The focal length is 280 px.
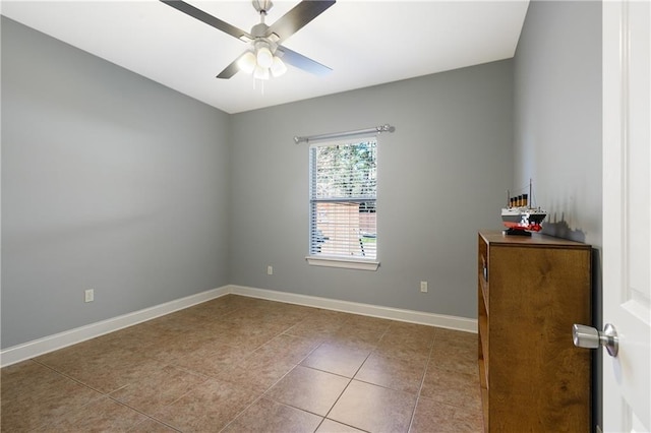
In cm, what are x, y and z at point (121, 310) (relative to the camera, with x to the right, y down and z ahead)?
(-211, 97, 289)

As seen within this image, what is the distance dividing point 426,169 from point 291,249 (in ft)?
6.47

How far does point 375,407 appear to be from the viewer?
172 centimetres

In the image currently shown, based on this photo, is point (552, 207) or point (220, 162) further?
point (220, 162)

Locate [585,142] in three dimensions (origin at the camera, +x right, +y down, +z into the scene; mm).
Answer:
(1019, -289, 1093)

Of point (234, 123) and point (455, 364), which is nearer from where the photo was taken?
point (455, 364)

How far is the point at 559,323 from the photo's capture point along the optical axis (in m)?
1.02

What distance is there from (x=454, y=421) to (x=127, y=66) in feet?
13.4

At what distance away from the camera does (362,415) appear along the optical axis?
165cm

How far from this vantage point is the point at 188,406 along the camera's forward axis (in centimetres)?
172

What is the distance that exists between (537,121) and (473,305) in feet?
6.01

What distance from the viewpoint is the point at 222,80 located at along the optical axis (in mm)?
3166

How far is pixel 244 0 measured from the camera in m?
1.92

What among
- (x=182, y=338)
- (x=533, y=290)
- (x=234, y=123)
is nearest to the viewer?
(x=533, y=290)

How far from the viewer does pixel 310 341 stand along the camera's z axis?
103 inches

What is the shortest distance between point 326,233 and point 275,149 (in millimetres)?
1368

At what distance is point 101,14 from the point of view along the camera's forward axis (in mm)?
2121

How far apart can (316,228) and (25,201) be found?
272 centimetres

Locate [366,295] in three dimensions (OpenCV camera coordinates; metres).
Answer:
(0.48, 0.93, 3.28)

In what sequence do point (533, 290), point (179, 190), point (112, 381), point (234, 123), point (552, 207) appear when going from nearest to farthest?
point (533, 290)
point (552, 207)
point (112, 381)
point (179, 190)
point (234, 123)

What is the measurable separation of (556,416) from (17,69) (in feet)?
13.0

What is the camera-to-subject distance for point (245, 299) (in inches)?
153

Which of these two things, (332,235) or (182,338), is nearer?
(182,338)
